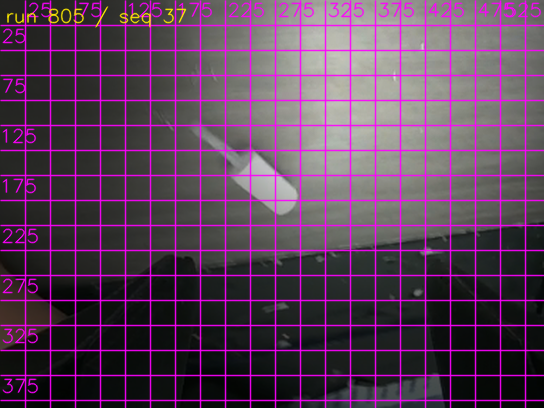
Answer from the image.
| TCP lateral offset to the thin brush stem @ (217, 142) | 4 cm left. |
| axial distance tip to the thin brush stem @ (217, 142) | 10 cm. |
